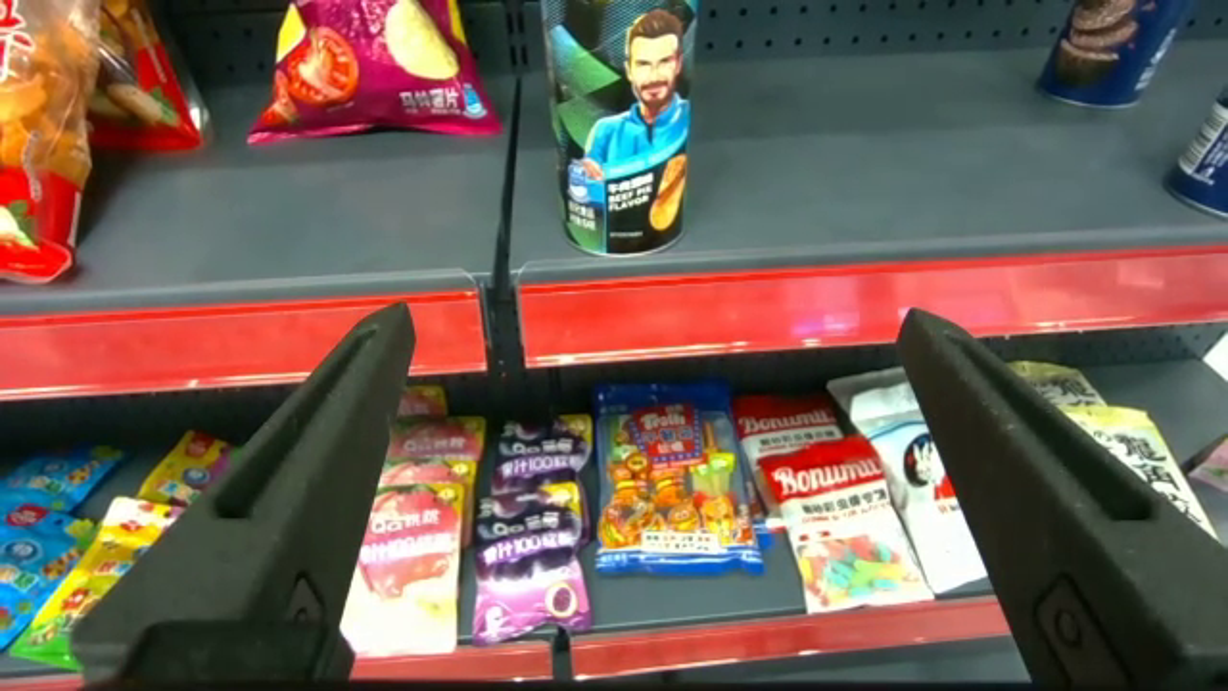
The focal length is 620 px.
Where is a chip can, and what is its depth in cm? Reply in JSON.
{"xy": [620, 41], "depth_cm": 24.0}
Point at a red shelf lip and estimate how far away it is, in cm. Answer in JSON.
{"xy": [611, 319], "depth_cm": 29.9}
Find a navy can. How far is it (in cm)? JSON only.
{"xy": [1119, 31], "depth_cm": 41.0}
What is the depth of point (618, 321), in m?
0.30
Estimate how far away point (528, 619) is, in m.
0.58
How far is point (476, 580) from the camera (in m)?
0.61
